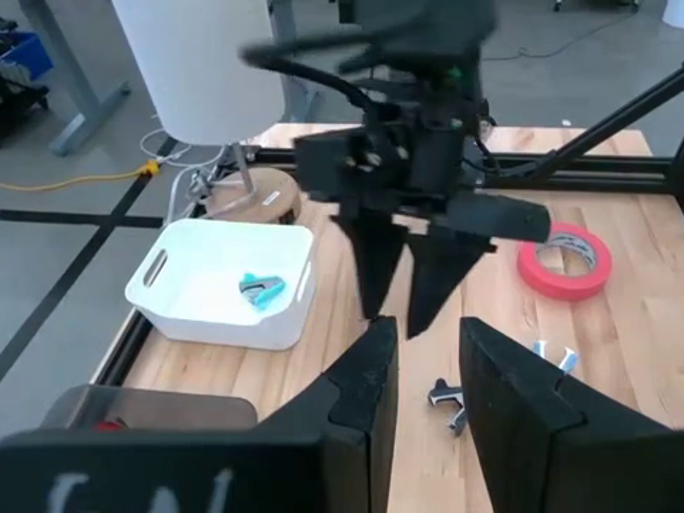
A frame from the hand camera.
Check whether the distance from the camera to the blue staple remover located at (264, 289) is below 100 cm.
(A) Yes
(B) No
A
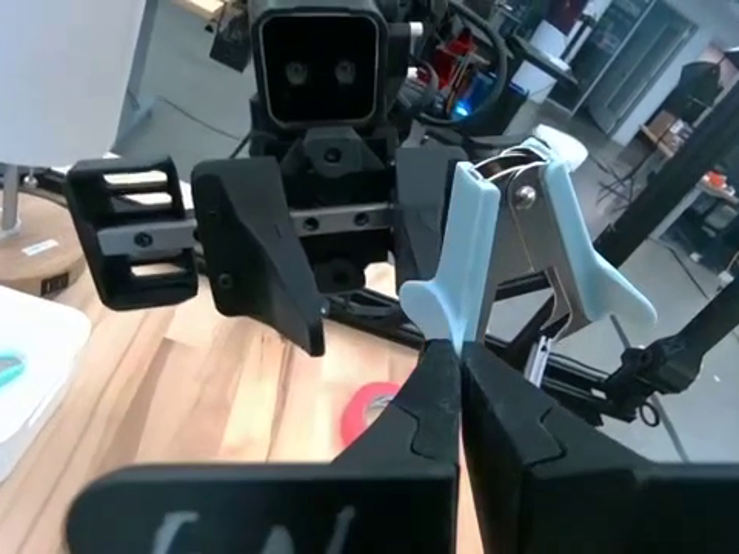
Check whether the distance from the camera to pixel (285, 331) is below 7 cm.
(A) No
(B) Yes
A
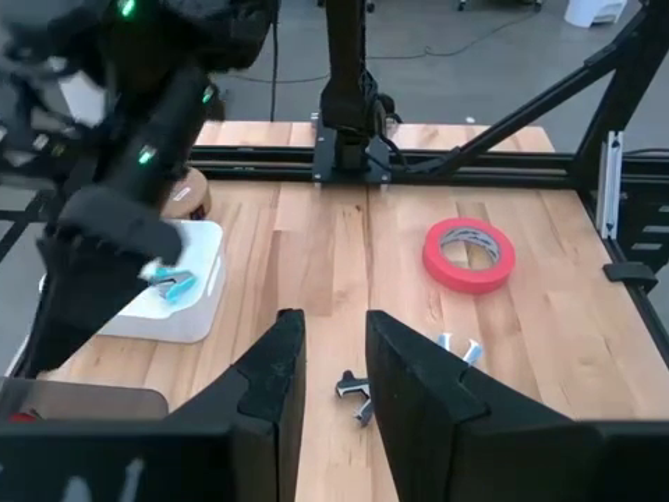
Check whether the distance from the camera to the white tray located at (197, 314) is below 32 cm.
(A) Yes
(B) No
B
